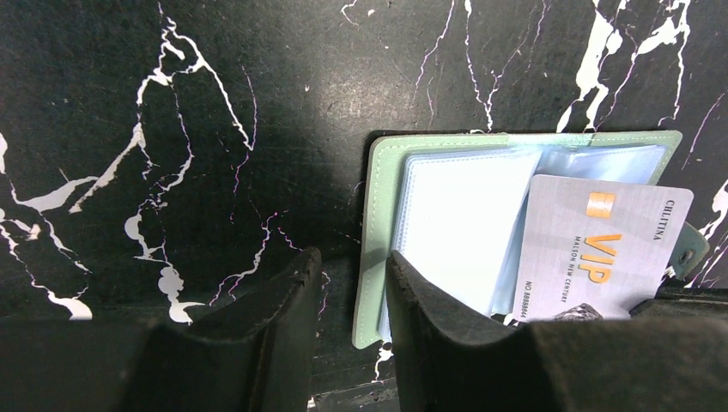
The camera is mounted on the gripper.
Pixel (421, 182) appears at a camera distance of 5.4 inches.
Measured from the camera, the closer of pixel (296, 309) and pixel (395, 250) is pixel (296, 309).
In camera coordinates, pixel (478, 302) has a depth of 7.2 inches.
The photo places pixel (245, 389) at a depth of 2.2 inches.
The scene depth at pixel (206, 287) is 5.7 inches.
A string stretched from pixel (395, 250) to pixel (296, 309) would measure 2.3 inches.
